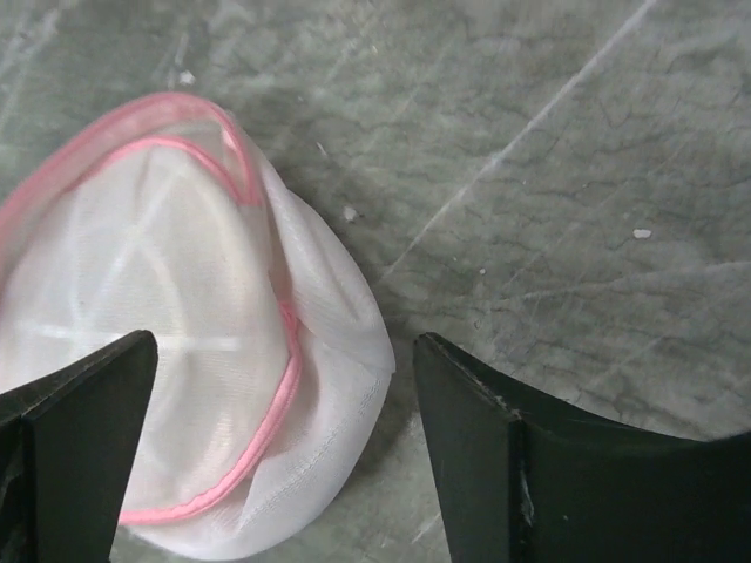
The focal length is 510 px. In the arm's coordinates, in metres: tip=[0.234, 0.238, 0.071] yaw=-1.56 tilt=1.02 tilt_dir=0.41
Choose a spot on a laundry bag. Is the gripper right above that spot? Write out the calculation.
Laundry bag: at (154, 235)
Spot straight below the gripper: (326, 337)
Error right in the picture ~ -0.058 m
Error up in the picture ~ 0.036 m
Picture right, in the arm's axes = (cos(yaw), sin(yaw)) = (cos(-1.56), sin(-1.56)) = (0.011, -1.000)
Picture up, in the arm's axes = (-sin(yaw), cos(yaw)) = (1.000, 0.011)
Move = error right * picture right + error up * picture up = -0.058 * (0.011, -1.000) + 0.036 * (1.000, 0.011) = (0.035, 0.058) m
Target = tip + move = (0.234, 0.238) + (0.035, 0.058) = (0.269, 0.296) m
Length of the move = sqrt(0.035**2 + 0.058**2) = 0.068 m
Lined up (within 0.02 m)? 0.068 >= 0.02, so no
